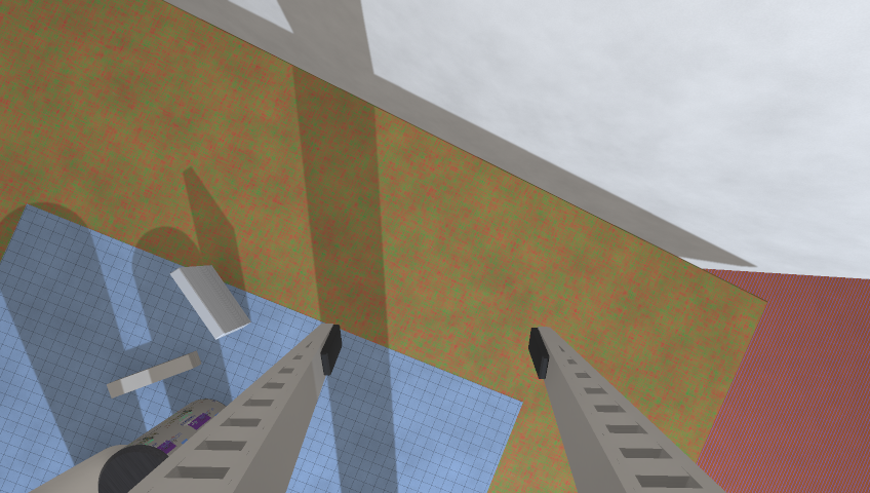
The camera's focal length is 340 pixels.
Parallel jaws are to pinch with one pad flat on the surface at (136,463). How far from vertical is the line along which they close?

0°

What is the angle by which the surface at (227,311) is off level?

90°

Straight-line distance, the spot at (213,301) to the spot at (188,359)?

0.09m

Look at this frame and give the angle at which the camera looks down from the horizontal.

87°

